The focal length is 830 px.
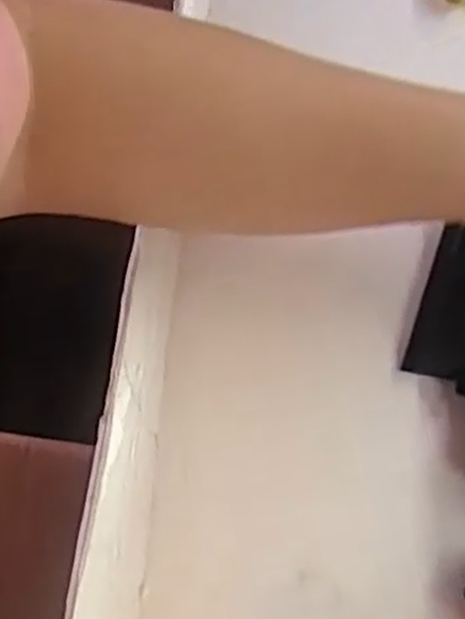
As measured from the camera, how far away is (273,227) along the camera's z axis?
34.6 cm

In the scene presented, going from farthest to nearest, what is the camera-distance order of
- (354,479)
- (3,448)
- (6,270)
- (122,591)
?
1. (6,270)
2. (3,448)
3. (354,479)
4. (122,591)

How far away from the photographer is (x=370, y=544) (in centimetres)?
31.3

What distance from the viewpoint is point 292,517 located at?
313mm

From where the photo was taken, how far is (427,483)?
329mm

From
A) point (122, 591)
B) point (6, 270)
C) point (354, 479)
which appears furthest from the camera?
point (6, 270)

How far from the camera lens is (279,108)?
0.317 metres

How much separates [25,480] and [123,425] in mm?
290

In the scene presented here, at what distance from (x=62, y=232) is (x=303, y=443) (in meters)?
0.424

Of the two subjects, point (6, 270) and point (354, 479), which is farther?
point (6, 270)

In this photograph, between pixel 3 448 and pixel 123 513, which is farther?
pixel 3 448

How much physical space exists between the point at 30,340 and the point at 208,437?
454 mm

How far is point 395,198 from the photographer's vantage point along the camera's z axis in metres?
0.334

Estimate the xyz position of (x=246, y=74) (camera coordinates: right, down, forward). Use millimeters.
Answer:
(5, -88, 309)

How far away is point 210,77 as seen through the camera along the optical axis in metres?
0.309

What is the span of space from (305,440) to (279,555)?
0.045 m

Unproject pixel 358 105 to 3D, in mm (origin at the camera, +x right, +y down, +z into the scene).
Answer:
(47, -77, 315)

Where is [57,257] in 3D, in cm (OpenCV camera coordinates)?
(-15.3, -4.5, 71.0)

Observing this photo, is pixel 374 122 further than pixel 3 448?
No

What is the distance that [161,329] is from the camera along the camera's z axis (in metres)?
0.345

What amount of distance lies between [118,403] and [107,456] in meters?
0.023

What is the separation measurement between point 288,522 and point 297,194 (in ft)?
0.418

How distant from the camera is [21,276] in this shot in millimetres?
717
